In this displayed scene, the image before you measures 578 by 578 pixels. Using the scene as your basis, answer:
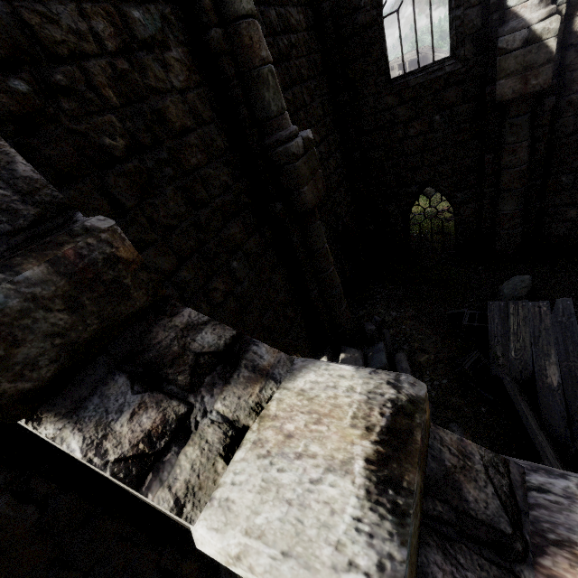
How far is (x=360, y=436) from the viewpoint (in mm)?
1029

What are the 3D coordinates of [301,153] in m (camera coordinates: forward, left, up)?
(5.29, -0.22, 2.49)

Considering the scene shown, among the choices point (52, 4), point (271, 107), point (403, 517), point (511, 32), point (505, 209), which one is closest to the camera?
point (403, 517)

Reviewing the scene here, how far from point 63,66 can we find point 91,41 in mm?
490

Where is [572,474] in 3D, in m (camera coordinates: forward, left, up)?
(1.22, -1.19, -0.78)

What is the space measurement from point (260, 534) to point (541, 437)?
5.85 meters

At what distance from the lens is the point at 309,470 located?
99cm

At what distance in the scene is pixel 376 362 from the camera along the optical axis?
276 inches

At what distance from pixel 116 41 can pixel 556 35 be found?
811 centimetres

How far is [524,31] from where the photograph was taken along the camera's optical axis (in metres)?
5.95

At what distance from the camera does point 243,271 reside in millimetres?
5188

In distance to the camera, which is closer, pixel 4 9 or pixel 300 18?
pixel 4 9

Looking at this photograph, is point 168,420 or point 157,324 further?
point 157,324

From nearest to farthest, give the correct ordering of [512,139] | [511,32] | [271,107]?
1. [271,107]
2. [511,32]
3. [512,139]

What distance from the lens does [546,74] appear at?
20.4 ft

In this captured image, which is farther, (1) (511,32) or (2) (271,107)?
(1) (511,32)

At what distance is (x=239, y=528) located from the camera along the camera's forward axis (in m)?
0.91

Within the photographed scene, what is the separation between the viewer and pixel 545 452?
439cm

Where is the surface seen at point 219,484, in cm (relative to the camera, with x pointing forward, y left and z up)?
(104, 25, -70)

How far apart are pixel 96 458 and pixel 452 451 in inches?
56.4

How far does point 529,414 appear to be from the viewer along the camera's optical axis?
195 inches

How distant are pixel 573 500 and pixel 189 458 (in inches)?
59.4

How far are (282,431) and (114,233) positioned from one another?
43.3 inches
